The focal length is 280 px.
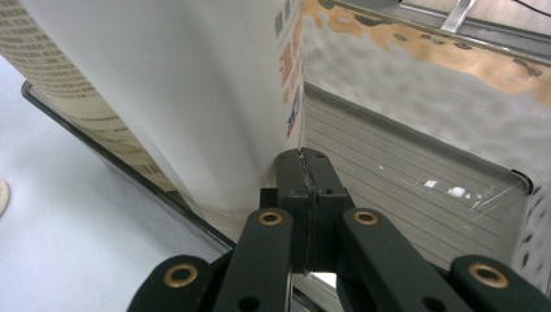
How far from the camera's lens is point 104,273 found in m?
0.166

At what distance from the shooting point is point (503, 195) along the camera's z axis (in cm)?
17.6

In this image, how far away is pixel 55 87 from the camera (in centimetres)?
10.7

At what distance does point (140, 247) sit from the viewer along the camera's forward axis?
0.173m

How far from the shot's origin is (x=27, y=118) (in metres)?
0.239

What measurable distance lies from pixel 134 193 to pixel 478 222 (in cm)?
22.1

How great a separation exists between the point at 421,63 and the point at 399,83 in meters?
0.021

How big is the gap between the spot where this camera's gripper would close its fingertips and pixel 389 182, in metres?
0.100

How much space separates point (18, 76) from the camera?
0.271 m

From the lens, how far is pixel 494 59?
0.146m

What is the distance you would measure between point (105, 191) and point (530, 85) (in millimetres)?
262

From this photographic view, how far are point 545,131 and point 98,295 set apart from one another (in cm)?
26.7

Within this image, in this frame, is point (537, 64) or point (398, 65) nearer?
point (537, 64)

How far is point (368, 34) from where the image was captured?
17.7 cm

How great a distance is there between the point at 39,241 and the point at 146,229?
0.229ft

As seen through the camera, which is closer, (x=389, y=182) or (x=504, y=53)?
(x=504, y=53)

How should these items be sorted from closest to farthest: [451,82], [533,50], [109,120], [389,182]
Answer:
[109,120], [451,82], [389,182], [533,50]

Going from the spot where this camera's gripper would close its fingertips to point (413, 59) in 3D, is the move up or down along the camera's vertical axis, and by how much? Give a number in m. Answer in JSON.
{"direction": "up", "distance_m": 0.067}

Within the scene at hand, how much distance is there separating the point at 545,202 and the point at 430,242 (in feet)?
0.215

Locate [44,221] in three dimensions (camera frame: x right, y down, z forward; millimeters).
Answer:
(-153, 43, 187)

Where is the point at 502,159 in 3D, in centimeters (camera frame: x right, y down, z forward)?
(14.8, 0.2, 18.2)

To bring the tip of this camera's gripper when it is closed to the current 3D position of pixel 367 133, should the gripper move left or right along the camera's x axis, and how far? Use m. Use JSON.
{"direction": "right", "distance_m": 0.059}

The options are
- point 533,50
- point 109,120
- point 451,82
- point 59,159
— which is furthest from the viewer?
point 533,50

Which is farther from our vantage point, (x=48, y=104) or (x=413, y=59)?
(x=413, y=59)

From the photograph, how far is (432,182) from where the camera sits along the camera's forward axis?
184 millimetres

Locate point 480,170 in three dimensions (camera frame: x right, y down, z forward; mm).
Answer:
(136, 9, 185)

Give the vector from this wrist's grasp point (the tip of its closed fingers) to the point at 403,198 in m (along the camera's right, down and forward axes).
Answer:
(0.074, 0.018, 0.068)
